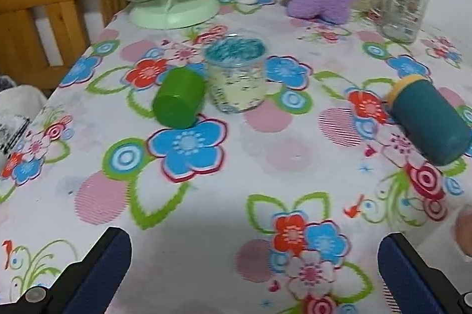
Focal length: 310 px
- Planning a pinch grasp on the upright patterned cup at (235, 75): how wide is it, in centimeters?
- 6.1 cm
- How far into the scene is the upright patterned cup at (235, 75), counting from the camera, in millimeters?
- 308 mm
